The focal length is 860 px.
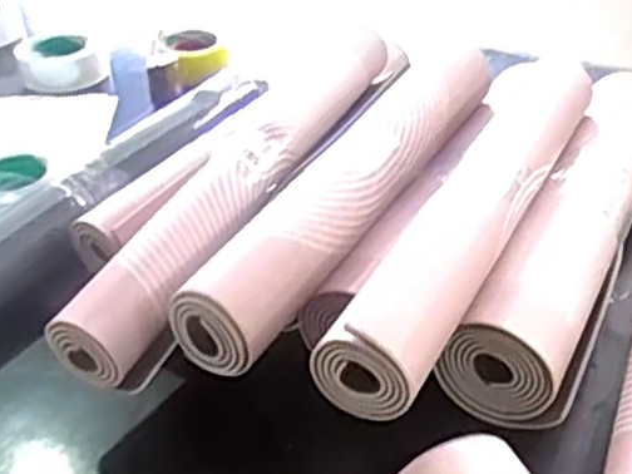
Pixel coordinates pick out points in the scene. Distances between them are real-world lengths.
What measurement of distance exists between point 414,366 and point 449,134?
0.378m

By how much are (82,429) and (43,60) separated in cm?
73.3

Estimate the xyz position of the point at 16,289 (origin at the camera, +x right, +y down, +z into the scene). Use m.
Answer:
(-0.295, 0.051, 0.861)

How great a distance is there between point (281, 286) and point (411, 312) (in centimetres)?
11.4

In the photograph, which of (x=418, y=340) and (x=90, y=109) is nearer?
(x=418, y=340)

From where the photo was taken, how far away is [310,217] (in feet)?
2.408

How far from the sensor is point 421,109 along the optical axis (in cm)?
86.1

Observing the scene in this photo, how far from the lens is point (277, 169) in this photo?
815mm

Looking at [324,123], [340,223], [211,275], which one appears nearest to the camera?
[211,275]

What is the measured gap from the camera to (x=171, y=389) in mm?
758

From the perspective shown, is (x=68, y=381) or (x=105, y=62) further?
(x=105, y=62)

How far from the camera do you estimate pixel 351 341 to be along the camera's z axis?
0.587 metres

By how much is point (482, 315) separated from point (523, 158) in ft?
0.598

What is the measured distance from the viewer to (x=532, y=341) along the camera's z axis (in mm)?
674

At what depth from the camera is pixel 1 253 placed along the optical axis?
0.859m

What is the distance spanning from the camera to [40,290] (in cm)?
86.6

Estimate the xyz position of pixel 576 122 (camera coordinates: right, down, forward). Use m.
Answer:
(0.270, -0.119, 0.888)

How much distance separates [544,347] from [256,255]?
9.39 inches

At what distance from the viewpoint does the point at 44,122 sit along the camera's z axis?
1247 mm

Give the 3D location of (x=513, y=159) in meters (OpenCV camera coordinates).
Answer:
(0.179, -0.070, 0.777)

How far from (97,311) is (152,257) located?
0.206 ft

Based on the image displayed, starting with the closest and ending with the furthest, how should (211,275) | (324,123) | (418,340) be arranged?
(418,340) → (211,275) → (324,123)

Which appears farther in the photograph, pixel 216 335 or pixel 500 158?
pixel 500 158
